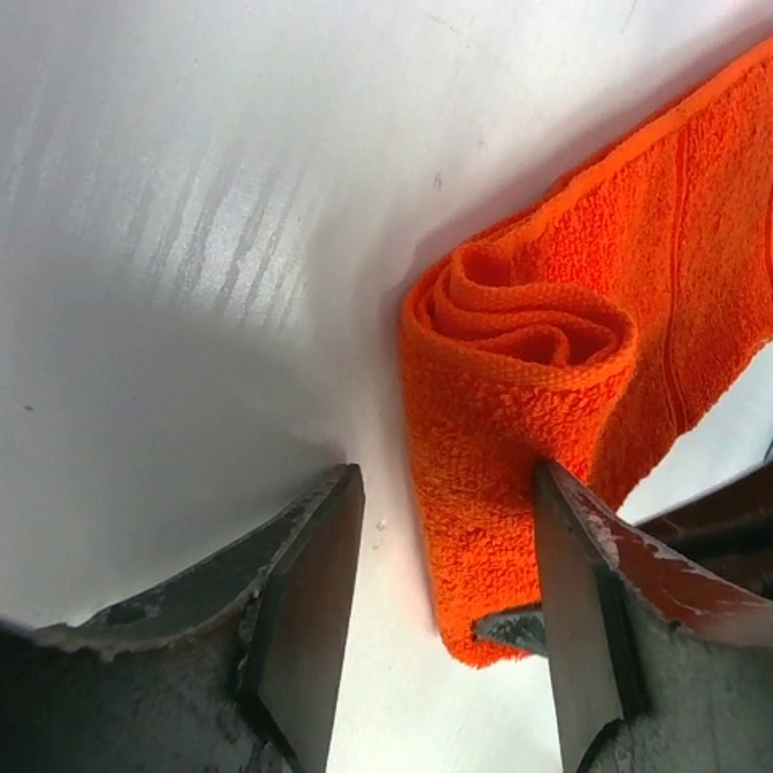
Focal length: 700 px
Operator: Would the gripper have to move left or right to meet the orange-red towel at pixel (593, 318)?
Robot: right
